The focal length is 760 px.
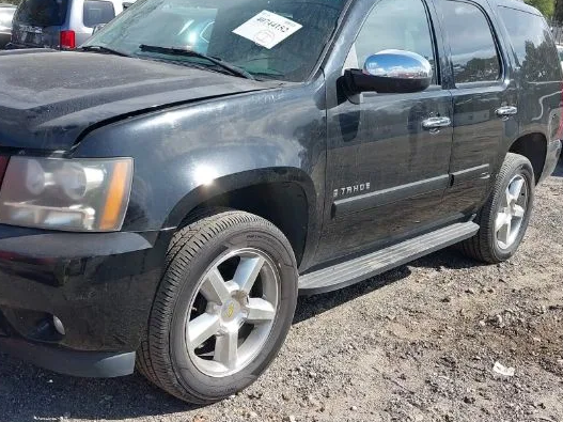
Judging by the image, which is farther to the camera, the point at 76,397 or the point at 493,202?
the point at 493,202

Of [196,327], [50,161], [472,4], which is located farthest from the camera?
[472,4]

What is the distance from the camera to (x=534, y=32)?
18.6 feet

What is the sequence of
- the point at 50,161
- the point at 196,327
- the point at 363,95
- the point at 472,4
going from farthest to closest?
1. the point at 472,4
2. the point at 363,95
3. the point at 196,327
4. the point at 50,161

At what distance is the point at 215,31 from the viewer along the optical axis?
3.95m

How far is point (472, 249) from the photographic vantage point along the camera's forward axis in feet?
18.2

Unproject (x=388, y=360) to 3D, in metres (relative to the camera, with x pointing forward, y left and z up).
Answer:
(4.00, -0.55, -0.78)

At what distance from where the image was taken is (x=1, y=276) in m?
2.68

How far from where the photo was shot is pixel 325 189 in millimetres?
3605

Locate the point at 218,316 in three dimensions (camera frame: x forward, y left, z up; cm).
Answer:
(324, 27, -45)

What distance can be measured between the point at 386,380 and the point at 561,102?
10.4 ft

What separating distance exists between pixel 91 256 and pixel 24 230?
0.27m

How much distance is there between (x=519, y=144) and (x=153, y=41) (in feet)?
9.72

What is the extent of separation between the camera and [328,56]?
12.1 feet

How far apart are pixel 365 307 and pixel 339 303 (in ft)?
0.53

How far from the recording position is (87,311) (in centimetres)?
275

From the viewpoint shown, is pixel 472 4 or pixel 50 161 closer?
pixel 50 161

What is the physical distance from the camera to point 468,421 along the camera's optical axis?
350cm

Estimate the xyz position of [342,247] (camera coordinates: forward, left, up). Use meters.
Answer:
(3.95, -0.31, -0.19)

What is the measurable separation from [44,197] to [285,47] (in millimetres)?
1550

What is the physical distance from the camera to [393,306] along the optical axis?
474cm

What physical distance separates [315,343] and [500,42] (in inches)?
94.5

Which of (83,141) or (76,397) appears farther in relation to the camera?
(76,397)
